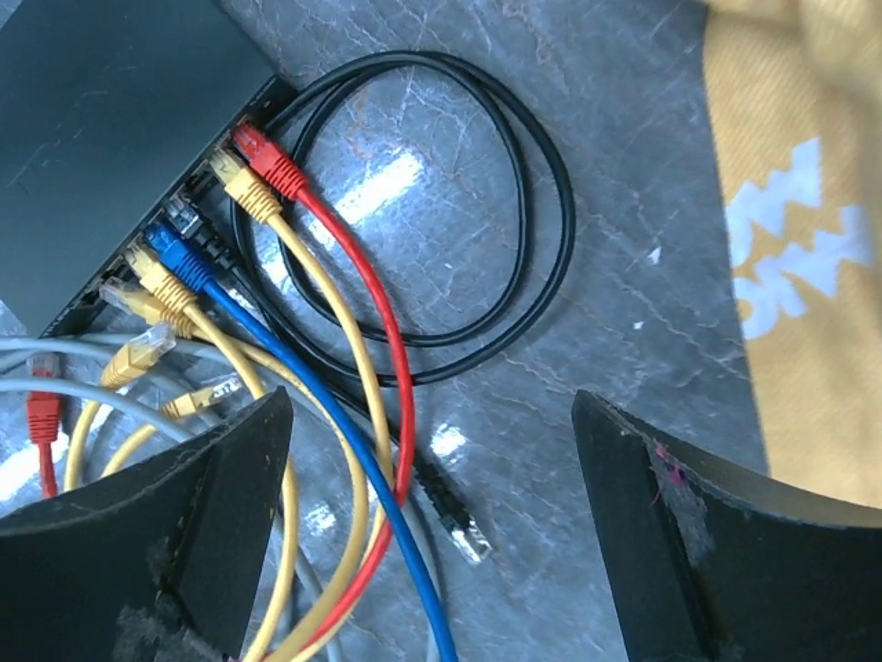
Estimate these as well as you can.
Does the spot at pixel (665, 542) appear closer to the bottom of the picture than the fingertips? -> yes
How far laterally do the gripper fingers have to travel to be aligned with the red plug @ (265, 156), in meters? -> left 0.069
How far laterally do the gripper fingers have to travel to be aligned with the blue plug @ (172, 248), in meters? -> left 0.112
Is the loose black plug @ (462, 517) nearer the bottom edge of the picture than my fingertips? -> yes
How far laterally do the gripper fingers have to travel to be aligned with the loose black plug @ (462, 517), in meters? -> right 0.012
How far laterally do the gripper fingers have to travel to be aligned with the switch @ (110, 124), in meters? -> left 0.133
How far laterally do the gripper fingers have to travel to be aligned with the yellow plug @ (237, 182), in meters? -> left 0.082
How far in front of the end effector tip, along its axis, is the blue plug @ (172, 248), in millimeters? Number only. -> 97
